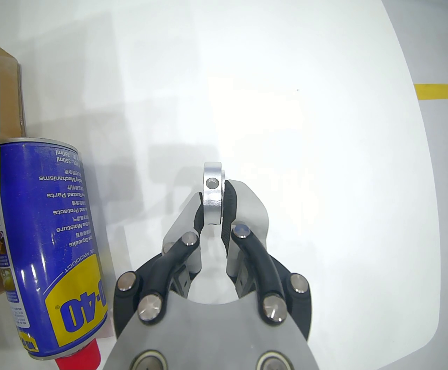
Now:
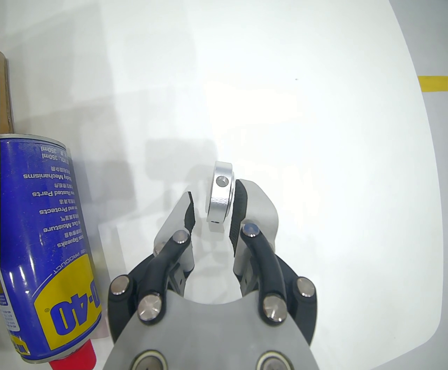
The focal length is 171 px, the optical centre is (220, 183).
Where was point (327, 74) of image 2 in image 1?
[326, 84]
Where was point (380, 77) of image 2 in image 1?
[378, 87]
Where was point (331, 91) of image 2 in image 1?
[330, 101]
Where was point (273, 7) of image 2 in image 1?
[275, 21]
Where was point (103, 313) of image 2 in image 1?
[109, 312]
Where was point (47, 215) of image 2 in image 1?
[60, 216]
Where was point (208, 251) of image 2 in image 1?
[212, 253]
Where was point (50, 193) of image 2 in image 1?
[63, 195]
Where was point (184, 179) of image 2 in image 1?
[187, 182]
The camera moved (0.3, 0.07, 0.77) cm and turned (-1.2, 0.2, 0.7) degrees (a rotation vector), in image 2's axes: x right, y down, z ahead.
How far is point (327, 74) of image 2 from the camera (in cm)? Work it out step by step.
Match in image 1: (326, 84)
Lens distortion: too large to triangulate
Depth by eye ≈ 17.1 cm
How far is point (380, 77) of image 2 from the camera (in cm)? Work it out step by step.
Match in image 1: (378, 87)
Lens distortion: too large to triangulate
Depth by eye ≈ 17.4 cm
